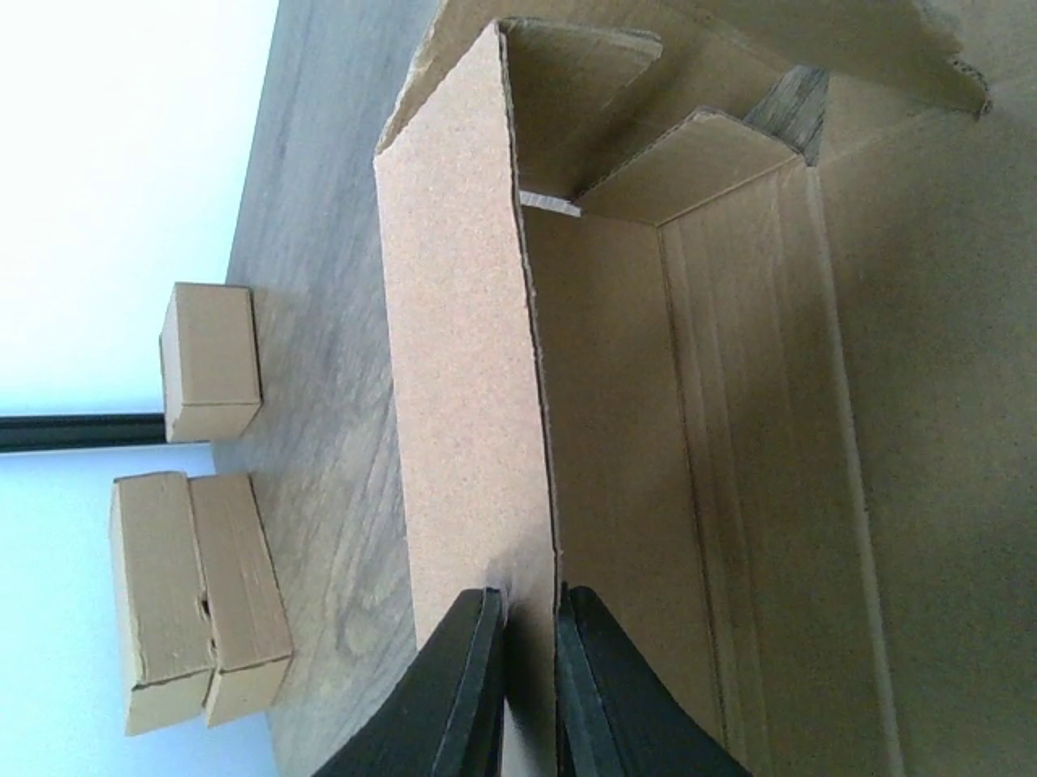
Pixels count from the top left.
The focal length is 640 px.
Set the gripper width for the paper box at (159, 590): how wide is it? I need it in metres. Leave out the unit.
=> 0.062
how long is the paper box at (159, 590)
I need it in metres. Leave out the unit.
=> 0.195
